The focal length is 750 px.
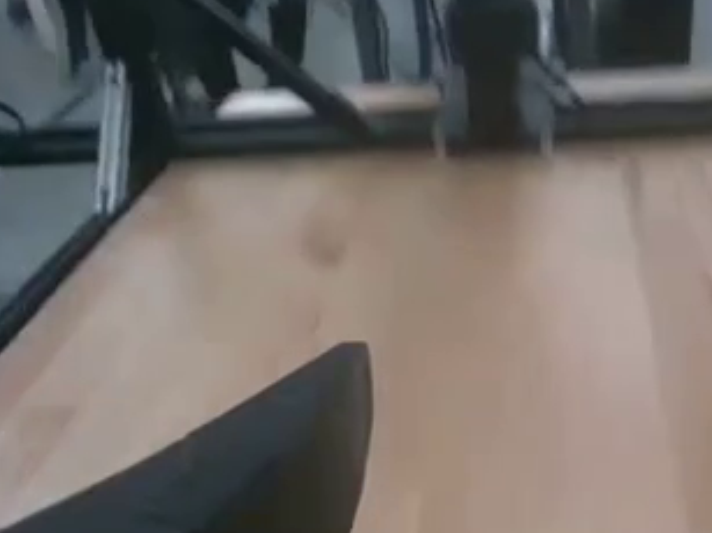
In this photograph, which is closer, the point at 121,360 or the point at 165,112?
the point at 121,360

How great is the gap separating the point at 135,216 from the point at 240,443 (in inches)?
27.94

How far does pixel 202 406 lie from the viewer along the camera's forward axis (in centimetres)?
51.7

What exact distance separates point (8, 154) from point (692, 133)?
0.72m

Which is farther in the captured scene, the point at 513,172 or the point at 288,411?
the point at 513,172

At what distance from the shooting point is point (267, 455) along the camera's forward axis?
7.5 cm

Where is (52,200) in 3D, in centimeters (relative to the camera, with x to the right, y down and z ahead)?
(-29.1, -6.4, 80.6)

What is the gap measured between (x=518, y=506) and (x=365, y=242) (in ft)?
1.00

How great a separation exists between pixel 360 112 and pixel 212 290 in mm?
282

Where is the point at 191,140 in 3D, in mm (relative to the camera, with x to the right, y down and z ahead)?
(-168, -133, 844)

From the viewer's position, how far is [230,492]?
0.07 metres

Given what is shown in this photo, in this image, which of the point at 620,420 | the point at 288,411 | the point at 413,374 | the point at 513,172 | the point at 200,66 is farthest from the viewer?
the point at 200,66

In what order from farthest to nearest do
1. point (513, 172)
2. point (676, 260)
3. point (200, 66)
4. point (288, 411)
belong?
point (200, 66)
point (513, 172)
point (676, 260)
point (288, 411)

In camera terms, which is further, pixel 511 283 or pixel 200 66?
pixel 200 66

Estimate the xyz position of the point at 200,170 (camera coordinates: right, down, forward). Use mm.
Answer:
(-156, -99, 826)

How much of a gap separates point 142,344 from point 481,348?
0.25 metres

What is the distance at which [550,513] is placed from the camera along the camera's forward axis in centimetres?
38.8

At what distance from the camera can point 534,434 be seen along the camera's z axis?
17.32 inches

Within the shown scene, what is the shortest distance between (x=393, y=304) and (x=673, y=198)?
0.27 meters

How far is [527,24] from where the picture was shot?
27.36 inches

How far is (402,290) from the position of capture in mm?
582

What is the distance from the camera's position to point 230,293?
24.37 inches

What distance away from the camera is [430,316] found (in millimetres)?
551
